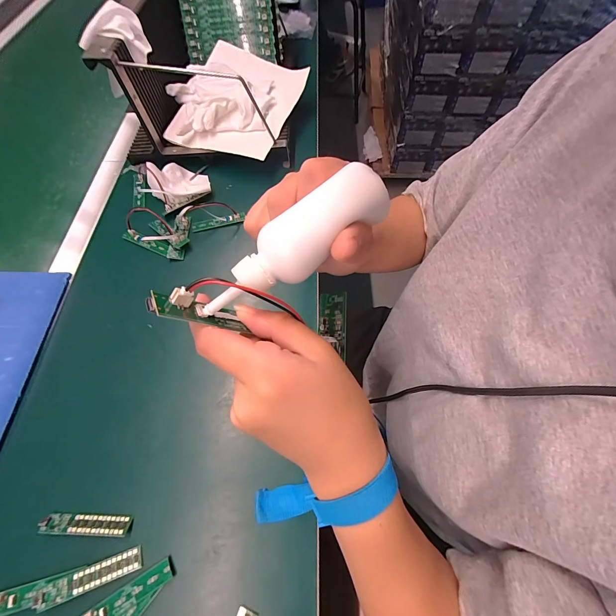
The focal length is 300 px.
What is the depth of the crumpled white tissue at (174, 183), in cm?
49.0
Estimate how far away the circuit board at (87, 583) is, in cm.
27.2
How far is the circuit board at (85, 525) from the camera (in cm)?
29.5
